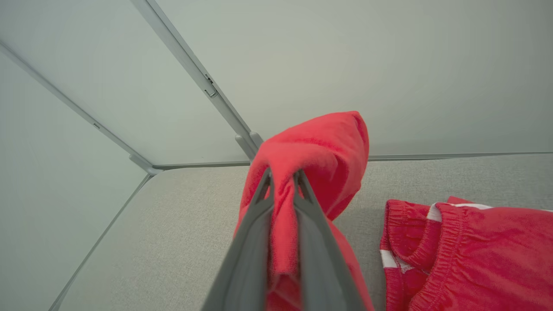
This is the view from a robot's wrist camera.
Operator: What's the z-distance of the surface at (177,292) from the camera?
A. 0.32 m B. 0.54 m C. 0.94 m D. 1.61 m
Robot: A
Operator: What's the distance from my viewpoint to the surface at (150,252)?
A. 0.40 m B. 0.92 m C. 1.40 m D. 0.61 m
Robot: A
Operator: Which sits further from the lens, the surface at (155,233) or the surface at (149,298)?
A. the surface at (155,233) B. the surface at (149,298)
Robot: A
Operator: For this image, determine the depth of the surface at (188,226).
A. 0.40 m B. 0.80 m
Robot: A
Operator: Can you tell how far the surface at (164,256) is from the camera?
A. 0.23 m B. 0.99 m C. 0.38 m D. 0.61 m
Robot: C
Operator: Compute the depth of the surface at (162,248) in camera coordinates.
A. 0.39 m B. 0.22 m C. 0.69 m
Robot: A
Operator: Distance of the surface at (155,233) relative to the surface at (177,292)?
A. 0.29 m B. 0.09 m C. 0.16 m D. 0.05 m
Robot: C
